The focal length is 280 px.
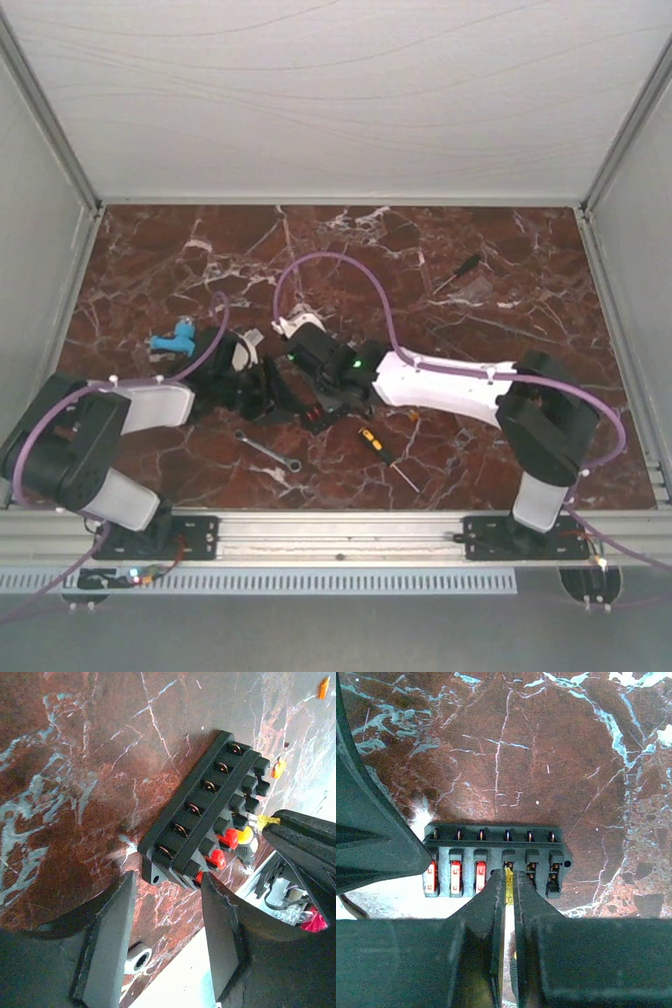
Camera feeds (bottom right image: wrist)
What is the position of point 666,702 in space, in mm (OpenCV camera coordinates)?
(106, -90, 176)

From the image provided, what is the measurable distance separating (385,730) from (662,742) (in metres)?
0.182

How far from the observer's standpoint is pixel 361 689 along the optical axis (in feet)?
0.548

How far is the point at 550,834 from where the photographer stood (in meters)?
0.185

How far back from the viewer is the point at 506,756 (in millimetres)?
181

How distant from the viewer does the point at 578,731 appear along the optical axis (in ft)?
0.586

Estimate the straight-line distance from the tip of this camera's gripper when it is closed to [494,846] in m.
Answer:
0.027

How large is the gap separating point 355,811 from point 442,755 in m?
0.083

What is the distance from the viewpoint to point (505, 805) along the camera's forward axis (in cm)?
19.0

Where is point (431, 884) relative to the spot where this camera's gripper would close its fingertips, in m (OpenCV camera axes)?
(-0.044, 0.008, 0.021)

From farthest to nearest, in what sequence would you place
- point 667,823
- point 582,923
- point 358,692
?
point 667,823, point 358,692, point 582,923

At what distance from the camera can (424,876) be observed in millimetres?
169

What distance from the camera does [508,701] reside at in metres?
0.172

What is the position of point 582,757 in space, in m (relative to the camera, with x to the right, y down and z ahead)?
(0.053, -0.056, 0.183)

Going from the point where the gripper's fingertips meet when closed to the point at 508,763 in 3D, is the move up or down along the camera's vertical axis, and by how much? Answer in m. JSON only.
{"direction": "up", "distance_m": 0.070}

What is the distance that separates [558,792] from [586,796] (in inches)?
0.80

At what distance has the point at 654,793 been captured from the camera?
0.630 ft

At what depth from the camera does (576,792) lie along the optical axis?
0.190m

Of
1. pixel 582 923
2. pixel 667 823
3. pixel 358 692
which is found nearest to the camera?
pixel 582 923

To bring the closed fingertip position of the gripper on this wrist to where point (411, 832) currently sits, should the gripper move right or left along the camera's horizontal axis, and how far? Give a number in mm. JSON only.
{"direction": "left", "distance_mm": 44}

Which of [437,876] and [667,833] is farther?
[667,833]

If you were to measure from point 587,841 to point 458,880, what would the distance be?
97 mm

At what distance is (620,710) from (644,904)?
0.483 feet

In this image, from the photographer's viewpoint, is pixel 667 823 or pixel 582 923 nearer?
pixel 582 923

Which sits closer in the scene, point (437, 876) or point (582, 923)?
point (582, 923)

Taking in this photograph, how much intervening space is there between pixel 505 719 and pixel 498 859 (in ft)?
0.292

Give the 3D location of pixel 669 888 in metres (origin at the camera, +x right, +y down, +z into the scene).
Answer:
(0.132, 0.039, 0.213)
